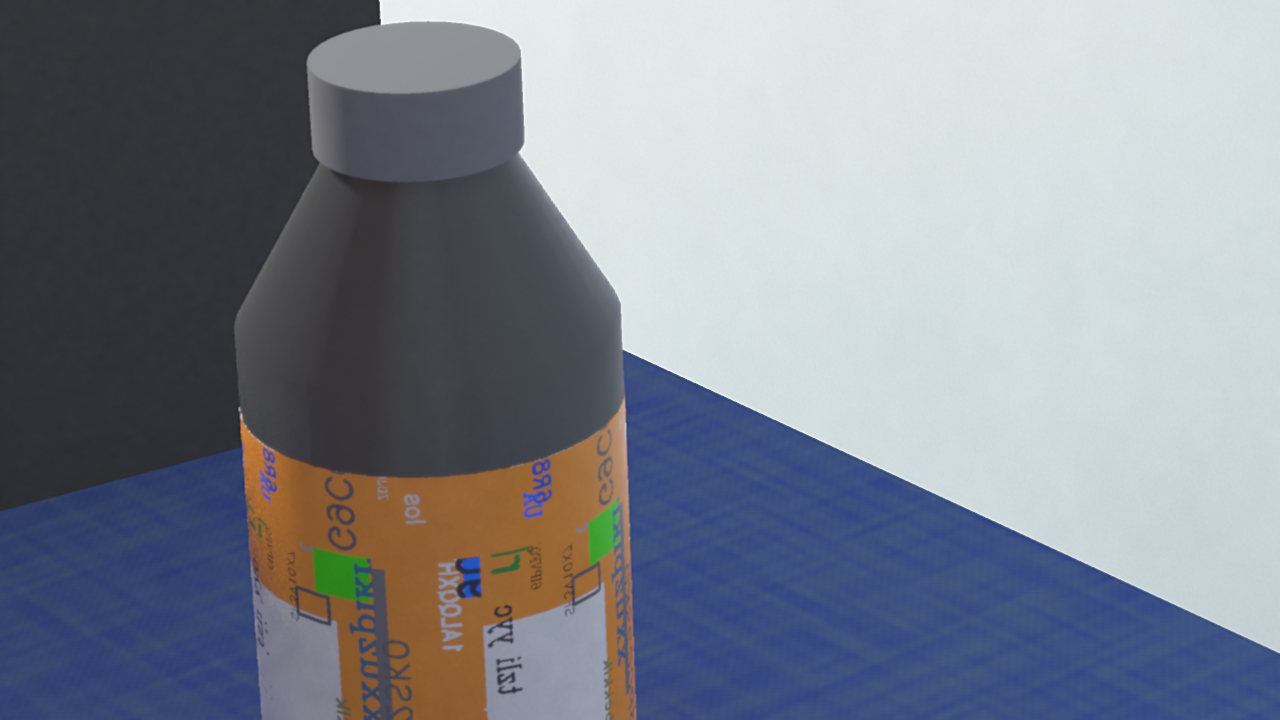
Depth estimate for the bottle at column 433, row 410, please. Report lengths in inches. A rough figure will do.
24 inches from the camera.
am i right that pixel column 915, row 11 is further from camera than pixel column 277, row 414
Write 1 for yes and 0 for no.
1
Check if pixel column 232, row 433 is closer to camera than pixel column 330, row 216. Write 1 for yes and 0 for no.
0
